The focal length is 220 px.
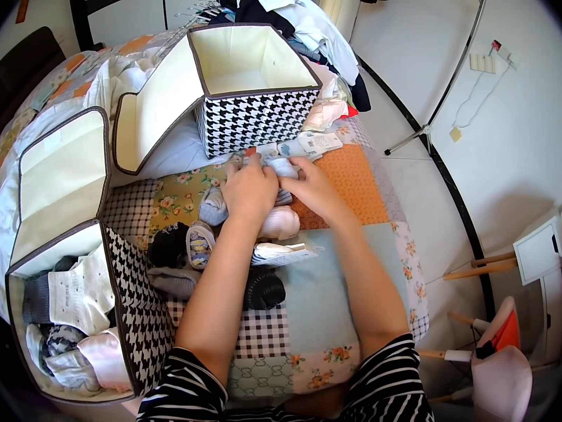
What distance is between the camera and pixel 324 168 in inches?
17.17

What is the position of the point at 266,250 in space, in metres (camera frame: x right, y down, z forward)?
(-0.019, 0.052, 0.277)

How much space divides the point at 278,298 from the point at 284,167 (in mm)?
204

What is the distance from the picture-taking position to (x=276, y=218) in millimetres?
326

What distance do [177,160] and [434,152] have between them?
162.5 centimetres

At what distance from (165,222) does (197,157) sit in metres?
0.14

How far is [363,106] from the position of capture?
789 millimetres

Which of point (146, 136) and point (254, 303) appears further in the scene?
point (146, 136)

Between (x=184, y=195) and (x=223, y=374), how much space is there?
307 millimetres

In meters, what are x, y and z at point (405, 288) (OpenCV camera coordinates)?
(0.227, 0.142, 0.326)

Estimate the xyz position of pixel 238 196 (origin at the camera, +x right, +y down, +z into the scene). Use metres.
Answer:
(-0.060, -0.021, 0.303)

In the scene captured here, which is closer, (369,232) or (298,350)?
(298,350)

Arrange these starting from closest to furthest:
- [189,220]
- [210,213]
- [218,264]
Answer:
1. [218,264]
2. [210,213]
3. [189,220]

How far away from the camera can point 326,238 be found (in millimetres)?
361

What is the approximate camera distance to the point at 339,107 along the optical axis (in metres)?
0.46

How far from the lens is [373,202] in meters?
0.40

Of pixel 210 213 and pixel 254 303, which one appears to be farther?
pixel 210 213

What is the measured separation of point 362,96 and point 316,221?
0.69 m

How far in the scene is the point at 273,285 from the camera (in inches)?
10.96

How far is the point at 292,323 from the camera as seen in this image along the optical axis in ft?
0.95

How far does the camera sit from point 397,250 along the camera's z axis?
36.1 centimetres

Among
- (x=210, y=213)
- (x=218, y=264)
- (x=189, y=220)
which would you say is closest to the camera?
(x=218, y=264)

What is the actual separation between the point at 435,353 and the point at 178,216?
972 mm
